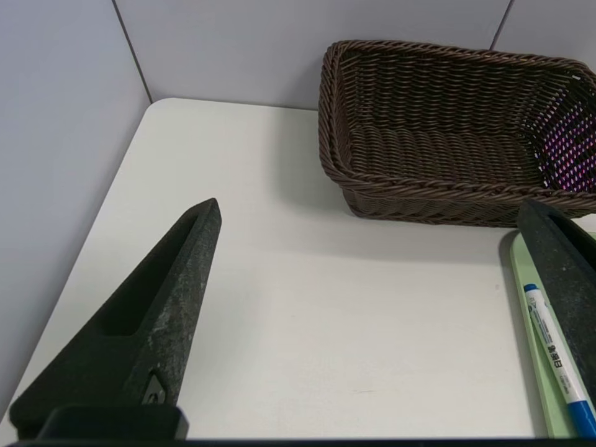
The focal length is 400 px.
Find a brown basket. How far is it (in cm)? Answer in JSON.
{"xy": [474, 124], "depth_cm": 49.5}
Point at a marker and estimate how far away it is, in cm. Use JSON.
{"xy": [554, 354], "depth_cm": 35.0}
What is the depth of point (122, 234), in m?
0.40
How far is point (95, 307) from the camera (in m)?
0.36
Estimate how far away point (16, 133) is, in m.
0.31
